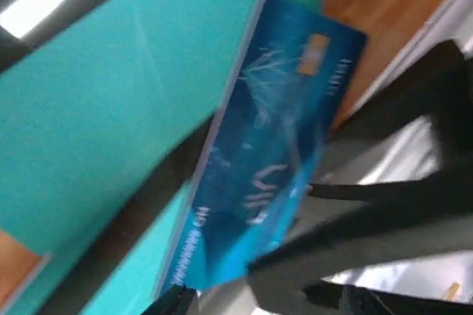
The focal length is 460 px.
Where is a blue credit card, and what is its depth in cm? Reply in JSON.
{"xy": [299, 55], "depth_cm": 11.7}
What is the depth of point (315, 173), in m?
0.155
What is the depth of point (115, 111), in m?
0.085
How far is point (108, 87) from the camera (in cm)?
8.1
